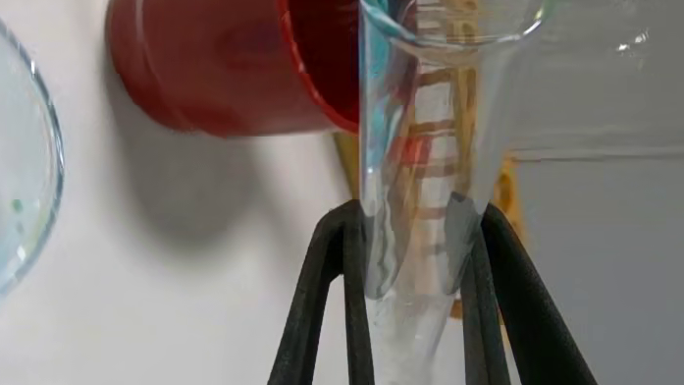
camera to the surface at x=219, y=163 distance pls 28.9 cm
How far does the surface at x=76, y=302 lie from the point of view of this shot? 22.7 cm
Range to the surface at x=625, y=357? 59.6 cm
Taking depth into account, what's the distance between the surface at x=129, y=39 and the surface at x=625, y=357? 54.6 cm
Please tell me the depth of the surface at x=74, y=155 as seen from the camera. 23.0 cm
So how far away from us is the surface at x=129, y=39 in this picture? 23.4 cm
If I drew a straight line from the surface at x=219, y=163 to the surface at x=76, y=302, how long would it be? 9.0 cm
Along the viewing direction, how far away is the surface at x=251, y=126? 23.3 cm
